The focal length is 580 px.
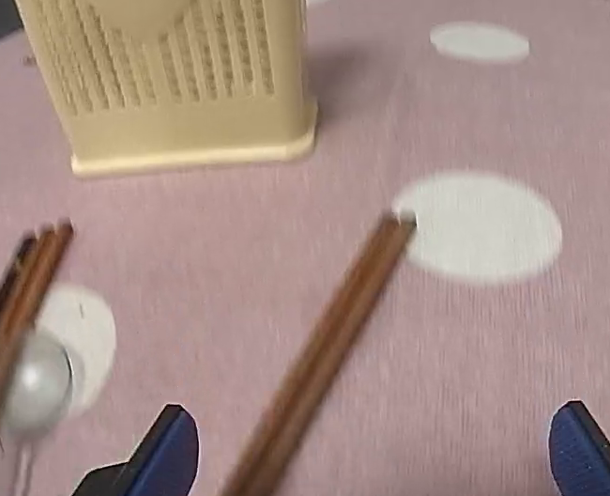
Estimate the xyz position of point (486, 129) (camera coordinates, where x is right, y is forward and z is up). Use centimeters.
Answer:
(9.3, 28.6, 6.2)

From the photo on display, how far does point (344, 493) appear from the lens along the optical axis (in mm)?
152

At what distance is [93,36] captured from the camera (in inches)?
9.50

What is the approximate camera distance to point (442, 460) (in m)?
0.16

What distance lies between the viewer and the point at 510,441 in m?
0.16

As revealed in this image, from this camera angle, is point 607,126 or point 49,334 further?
point 607,126

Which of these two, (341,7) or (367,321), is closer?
(367,321)

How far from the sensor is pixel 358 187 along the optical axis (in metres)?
0.26

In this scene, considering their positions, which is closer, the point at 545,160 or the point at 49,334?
the point at 49,334

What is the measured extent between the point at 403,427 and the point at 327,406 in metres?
0.02

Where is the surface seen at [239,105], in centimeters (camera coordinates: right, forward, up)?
(-3.1, 26.6, 6.7)

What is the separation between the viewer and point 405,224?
0.756 ft

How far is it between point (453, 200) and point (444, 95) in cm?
10.1

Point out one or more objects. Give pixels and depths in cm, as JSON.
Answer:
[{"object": "spoon", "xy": [36, 395], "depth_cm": 17.9}]

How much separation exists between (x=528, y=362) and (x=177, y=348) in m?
0.12

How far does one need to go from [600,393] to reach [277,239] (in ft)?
0.45

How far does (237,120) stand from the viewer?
271 millimetres

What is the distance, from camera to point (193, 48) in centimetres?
24.5
